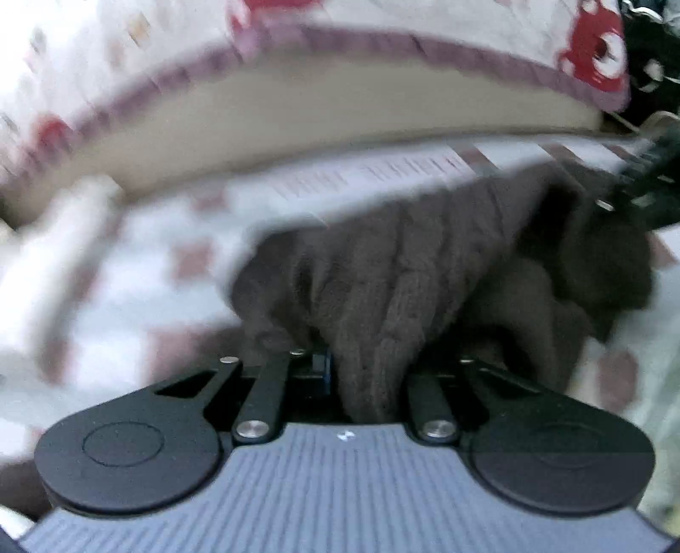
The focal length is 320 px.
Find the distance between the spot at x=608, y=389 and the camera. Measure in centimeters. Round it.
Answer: About 18 centimeters.
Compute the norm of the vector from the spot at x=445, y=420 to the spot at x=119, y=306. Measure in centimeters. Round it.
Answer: About 46 centimeters.
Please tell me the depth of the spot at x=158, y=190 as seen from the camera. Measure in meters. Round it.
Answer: About 0.55 meters.
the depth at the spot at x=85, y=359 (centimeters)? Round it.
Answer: About 32 centimeters.
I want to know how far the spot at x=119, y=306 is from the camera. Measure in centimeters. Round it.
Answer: About 38 centimeters.
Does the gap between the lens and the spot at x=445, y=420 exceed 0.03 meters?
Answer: Yes.
